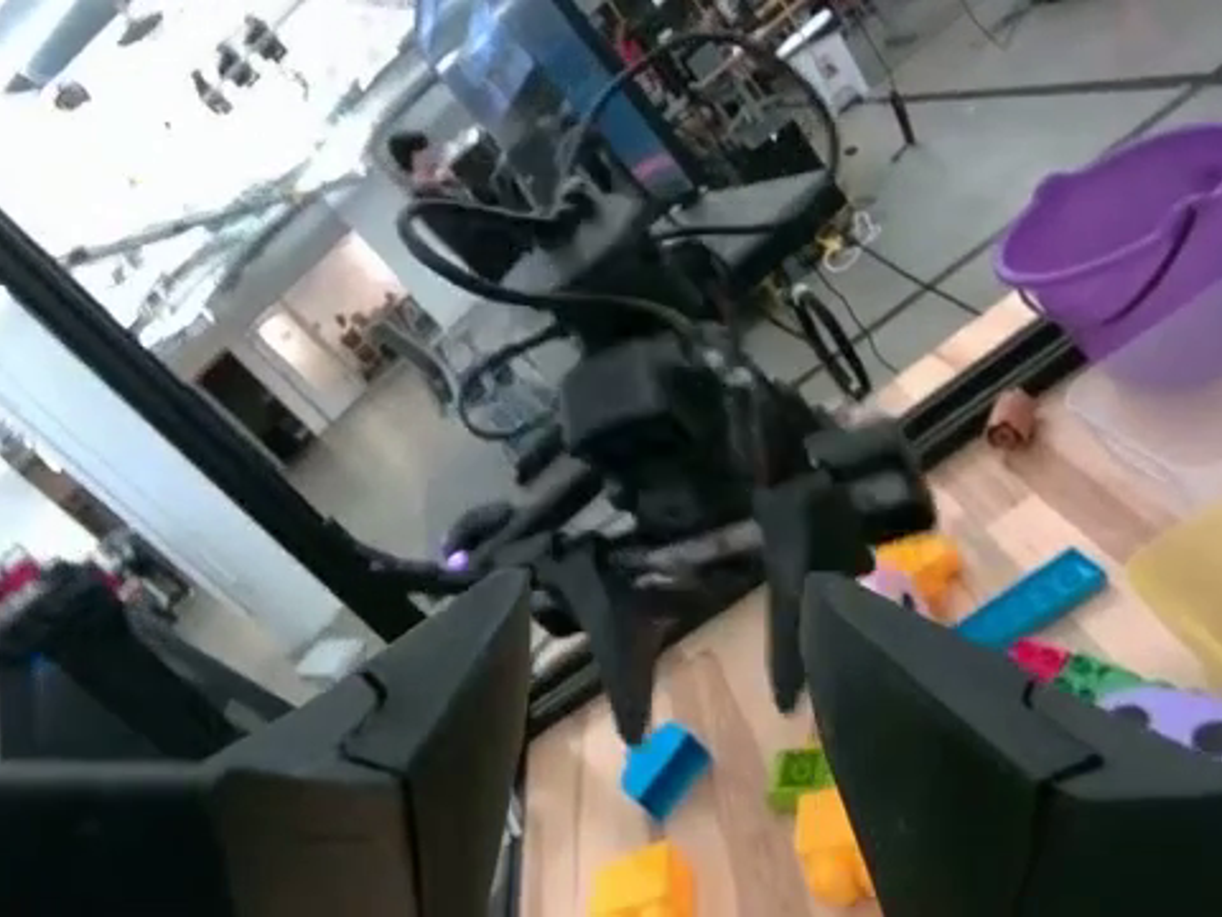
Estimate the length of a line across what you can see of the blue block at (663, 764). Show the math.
Real size: about 6.2 cm
Edge pixels: (633, 799), (691, 734)
Size in the image = sqrt((691 - 633)^2 + (799 - 734)^2) = 87 px
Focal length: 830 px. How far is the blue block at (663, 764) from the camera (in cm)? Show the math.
Depth = focal length * real size / size in the image = 830 * 6.2 / 87 = 59.1 cm
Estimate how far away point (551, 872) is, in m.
0.644
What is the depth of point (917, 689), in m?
0.075
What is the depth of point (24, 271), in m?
0.606
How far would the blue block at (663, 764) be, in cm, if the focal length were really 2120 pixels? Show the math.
Depth = focal length * real size / size in the image = 2120 * 6.2 / 87 = 151.1 cm
